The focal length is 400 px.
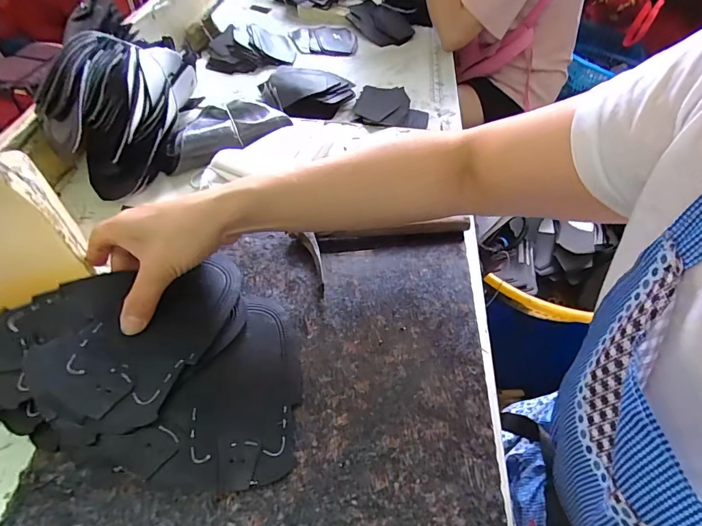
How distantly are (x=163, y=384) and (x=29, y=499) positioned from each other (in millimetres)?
113

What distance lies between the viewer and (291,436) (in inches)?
12.67

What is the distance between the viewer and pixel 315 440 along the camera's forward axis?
322 millimetres

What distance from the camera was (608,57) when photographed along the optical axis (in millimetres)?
1652

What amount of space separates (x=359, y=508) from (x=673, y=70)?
34.5cm

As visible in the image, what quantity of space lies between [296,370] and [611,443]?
0.243 m

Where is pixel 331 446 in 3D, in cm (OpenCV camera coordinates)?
(-1.5, 14.7, 31.9)

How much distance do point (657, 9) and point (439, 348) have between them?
1993 mm

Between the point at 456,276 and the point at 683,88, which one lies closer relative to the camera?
the point at 683,88

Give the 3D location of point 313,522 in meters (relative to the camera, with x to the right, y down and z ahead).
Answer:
(-0.026, 0.187, 0.286)

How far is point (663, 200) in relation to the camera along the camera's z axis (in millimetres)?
212

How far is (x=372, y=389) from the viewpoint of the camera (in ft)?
1.141

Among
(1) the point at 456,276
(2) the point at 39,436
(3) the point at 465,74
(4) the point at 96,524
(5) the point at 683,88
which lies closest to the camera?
(5) the point at 683,88

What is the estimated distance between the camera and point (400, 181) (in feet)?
1.112

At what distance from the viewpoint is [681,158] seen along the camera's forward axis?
0.201 m

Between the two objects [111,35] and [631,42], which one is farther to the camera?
[631,42]

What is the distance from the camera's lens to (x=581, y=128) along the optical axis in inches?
9.91

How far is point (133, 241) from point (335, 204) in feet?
0.524

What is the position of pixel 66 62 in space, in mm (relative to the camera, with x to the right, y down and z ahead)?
(-306, -217, 466)

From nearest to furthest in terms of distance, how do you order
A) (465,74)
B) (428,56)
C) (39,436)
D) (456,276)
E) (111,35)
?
1. (39,436)
2. (456,276)
3. (111,35)
4. (428,56)
5. (465,74)

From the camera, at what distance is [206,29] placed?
0.813m

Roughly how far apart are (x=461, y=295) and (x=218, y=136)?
0.384 metres
